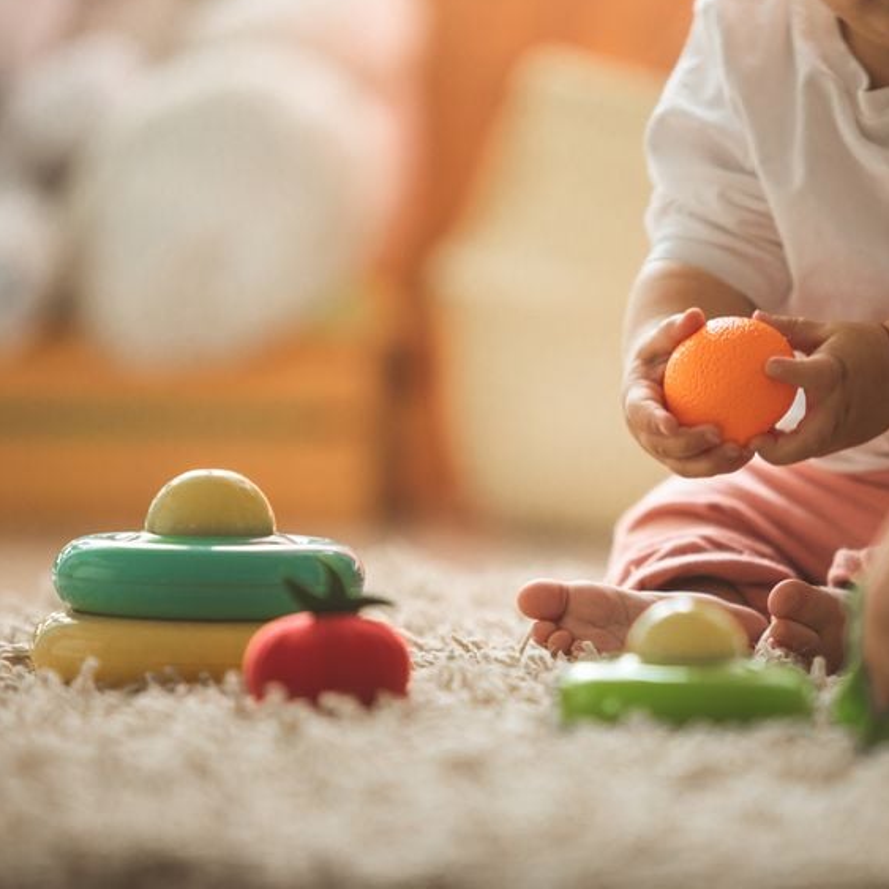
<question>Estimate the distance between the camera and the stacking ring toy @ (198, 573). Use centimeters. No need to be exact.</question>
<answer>120 cm</answer>
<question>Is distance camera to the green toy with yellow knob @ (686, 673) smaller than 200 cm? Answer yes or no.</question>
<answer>yes</answer>
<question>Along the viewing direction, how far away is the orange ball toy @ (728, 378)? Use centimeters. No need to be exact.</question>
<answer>119 cm</answer>
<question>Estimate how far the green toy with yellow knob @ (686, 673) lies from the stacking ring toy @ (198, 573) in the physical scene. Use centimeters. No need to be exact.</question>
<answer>25 cm</answer>
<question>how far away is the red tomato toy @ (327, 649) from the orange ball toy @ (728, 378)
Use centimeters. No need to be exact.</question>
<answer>21 cm</answer>
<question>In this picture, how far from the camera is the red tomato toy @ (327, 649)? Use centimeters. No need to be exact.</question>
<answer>111 cm</answer>
